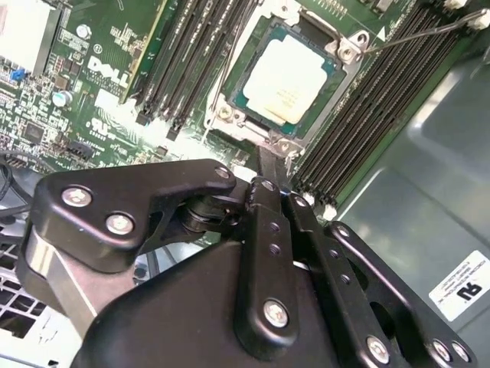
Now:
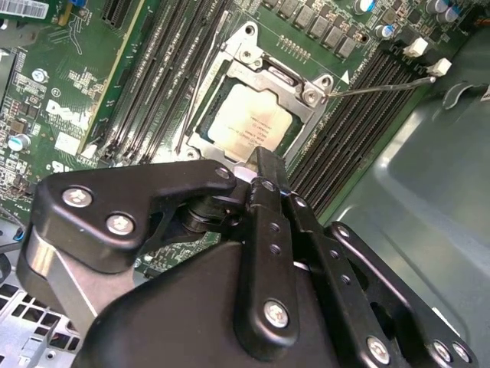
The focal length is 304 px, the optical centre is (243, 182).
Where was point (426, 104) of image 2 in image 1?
[463, 63]
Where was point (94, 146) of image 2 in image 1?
[134, 100]
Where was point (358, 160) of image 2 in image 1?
[391, 121]
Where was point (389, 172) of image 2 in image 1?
[423, 134]
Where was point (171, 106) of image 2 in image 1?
[207, 63]
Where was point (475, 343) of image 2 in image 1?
out of view
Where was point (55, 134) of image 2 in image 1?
[95, 91]
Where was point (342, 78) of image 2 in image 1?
[378, 35]
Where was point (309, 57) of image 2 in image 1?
[346, 13]
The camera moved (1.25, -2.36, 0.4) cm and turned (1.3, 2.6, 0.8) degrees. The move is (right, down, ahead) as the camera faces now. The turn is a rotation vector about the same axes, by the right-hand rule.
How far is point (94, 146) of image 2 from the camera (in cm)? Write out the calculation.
Same point in image 1: (134, 100)
Lens distortion: small
Corrected for the turn = (134, 100) rotated by (-1.3, -2.6, -0.8) degrees = (118, 108)
Parallax in y = 108 - 146 = -38 px
Pixels from centre = 108 - 182 = -74 px
Depth = (focal length * move down - pixels from centre * move ahead) / parallax = (304 * (-2.36) - (-74) * 0.4) / (-38) = (-717.44 - (-29.6)) / (-38) = -687.84 / (-38) = 18.1 cm
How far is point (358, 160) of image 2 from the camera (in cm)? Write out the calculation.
Same point in image 1: (391, 121)
Lens distortion: small
Corrected for the turn = (391, 121) rotated by (-1.3, -2.6, -0.8) degrees = (373, 127)
Parallax in y = 127 - 160 = -33 px
Pixels from centre = 127 - 182 = -55 px
Depth = (focal length * move down - pixels from centre * move ahead) / parallax = (304 * (-2.36) - (-55) * 0.4) / (-33) = (-717.44 - (-22)) / (-33) = -695.44 / (-33) = 21.1 cm
